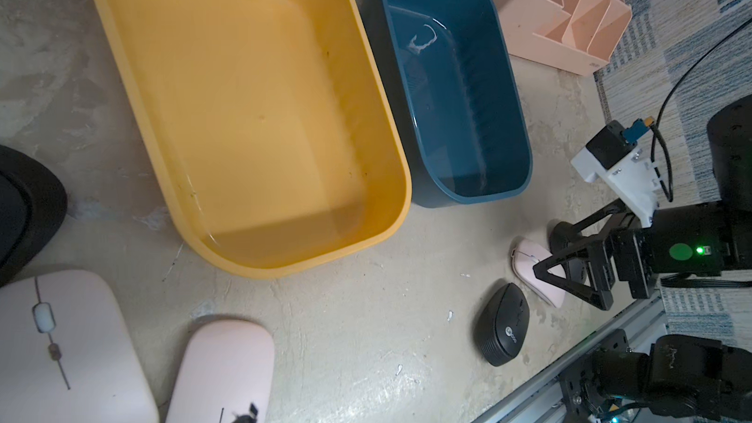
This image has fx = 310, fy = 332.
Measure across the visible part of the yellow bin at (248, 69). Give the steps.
Actual size: about 16.2 cm
Edges: (144, 141), (375, 66)
Size in pixels = sqrt((375 - 144)^2 + (141 - 66)^2) = 243 px
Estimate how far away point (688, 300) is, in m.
0.625
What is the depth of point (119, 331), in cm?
19.0
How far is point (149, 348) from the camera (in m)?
0.204
